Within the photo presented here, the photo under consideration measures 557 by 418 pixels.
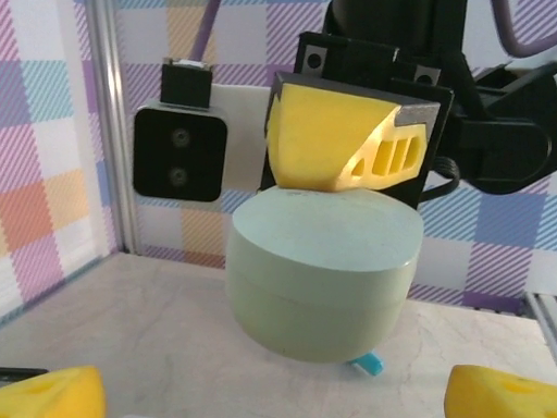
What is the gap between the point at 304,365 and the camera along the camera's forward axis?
509 mm

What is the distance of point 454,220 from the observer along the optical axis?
0.69m

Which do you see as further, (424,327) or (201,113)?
(424,327)

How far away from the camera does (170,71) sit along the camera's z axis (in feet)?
0.61

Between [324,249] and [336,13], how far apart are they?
0.582ft

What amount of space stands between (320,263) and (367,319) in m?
0.01

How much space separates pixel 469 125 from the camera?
226mm

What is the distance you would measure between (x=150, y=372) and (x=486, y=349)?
421mm

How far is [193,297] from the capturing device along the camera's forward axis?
0.66 m

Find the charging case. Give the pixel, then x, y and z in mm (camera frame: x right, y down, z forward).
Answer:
[322, 283], at (8, 13, 77)

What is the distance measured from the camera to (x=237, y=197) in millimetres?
790

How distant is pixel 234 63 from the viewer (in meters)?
0.72

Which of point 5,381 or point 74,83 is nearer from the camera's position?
point 5,381

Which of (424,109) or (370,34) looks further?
(370,34)

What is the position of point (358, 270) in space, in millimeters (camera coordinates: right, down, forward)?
(14, 11, 77)

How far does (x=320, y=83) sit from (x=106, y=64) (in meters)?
0.72

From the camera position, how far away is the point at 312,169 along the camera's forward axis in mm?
108

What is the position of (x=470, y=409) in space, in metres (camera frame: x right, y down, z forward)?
(0.039, 0.041, 0.085)
